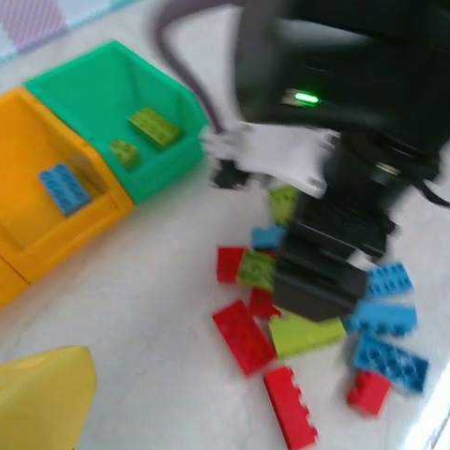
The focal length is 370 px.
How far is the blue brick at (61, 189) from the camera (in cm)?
39.6
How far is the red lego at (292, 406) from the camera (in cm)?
29.1
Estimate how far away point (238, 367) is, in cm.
33.7
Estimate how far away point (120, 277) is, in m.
0.37
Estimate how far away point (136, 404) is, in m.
0.32
